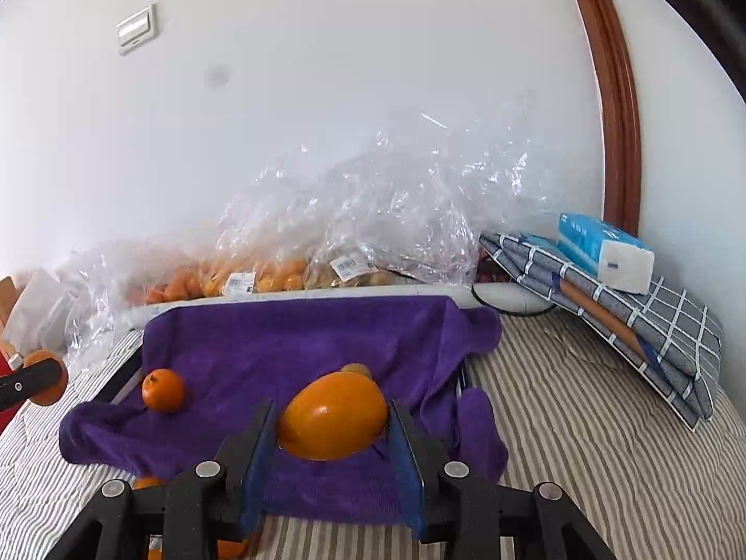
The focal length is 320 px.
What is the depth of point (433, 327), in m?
0.289
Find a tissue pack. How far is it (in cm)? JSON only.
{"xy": [604, 254], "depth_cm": 25.5}
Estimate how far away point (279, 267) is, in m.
0.433
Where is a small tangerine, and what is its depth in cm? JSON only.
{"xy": [163, 390], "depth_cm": 25.3}
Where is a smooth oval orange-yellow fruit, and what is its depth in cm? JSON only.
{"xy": [333, 423], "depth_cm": 10.3}
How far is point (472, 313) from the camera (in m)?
0.294
